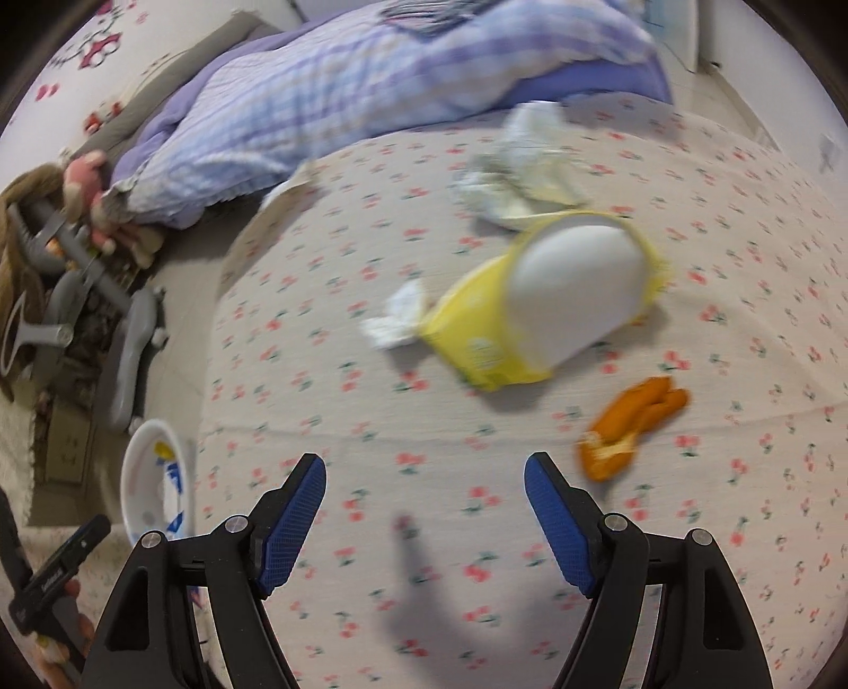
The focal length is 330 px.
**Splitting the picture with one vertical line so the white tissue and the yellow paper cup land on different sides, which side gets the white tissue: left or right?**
left

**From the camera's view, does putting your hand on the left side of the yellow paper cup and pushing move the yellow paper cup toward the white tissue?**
no

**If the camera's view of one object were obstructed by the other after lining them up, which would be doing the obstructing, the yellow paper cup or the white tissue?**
the yellow paper cup

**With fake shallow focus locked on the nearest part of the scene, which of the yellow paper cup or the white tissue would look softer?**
the white tissue

